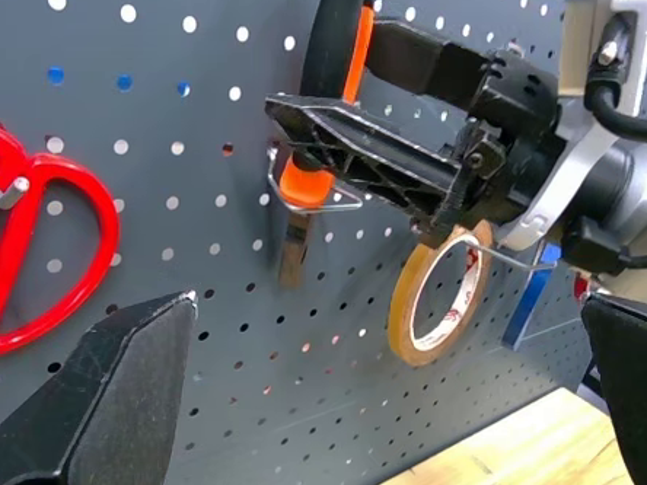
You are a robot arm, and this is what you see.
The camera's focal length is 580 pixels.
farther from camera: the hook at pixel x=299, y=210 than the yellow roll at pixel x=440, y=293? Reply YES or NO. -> NO
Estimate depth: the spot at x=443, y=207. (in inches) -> around 8.1 inches
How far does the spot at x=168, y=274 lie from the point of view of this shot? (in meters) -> around 0.262 meters
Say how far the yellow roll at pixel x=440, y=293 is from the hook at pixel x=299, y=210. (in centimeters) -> around 16.9 centimeters
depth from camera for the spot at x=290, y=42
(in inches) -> around 10.3 inches
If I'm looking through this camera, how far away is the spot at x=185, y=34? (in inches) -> around 9.0 inches
